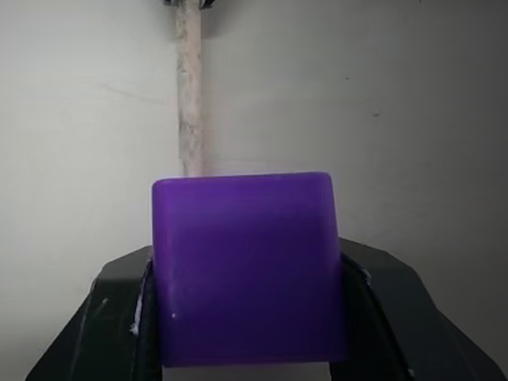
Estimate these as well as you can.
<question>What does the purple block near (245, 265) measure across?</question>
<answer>about 0.028 m</answer>
